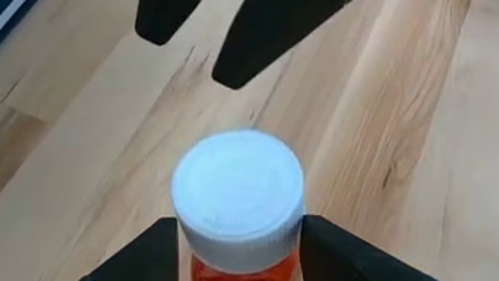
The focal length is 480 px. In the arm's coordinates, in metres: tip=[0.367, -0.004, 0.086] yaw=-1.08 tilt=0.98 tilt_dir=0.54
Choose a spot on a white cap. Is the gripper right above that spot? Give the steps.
White cap: pixel (239, 186)
Going straight down, the gripper lands at: (245, 238)
Error right in the picture: about -0.001 m
Error up in the picture: about 0.007 m
Picture right, in the arm's axes = (cos(yaw), sin(yaw)) = (cos(-1.08), sin(-1.08)) = (0.471, -0.882)
Picture up, in the arm's axes = (-sin(yaw), cos(yaw)) = (0.882, 0.471)
Move = error right * picture right + error up * picture up = -0.001 * (0.471, -0.882) + 0.007 * (0.882, 0.471) = (0.006, 0.004) m
Target = tip + move = (0.367, -0.004) + (0.006, 0.004) = (0.373, 0.000) m
Length of the move = sqrt(0.006^2 + 0.004^2) = 0.007 m
Lined up (within 0.02 m)? 0.007 < 0.02, so yes
